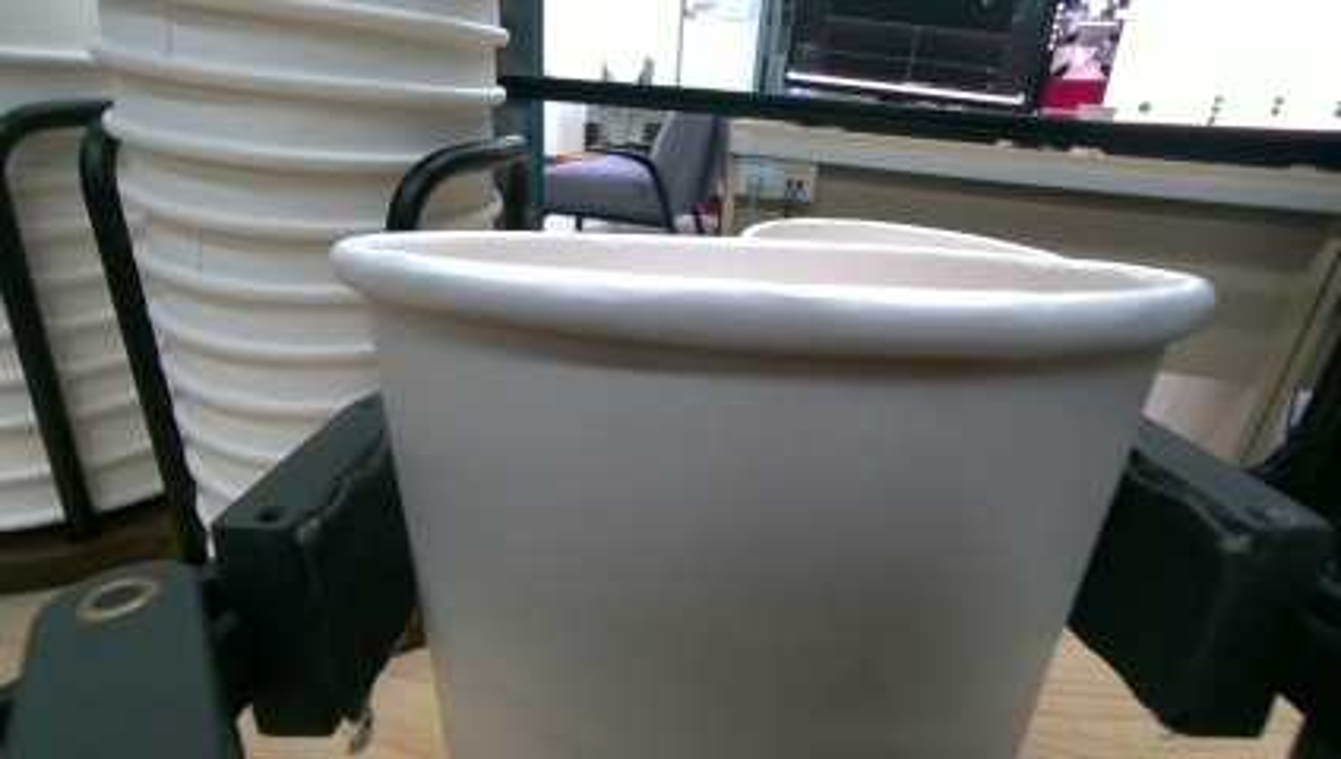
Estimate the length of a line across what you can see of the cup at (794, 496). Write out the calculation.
Physical size ≈ 6.6 cm
Opposite edges: (403, 496), (1111, 496)
Apparent size = 1111 − 403 = 708 px
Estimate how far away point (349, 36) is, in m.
0.13
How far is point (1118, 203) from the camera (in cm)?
137.4
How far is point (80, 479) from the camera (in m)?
0.19
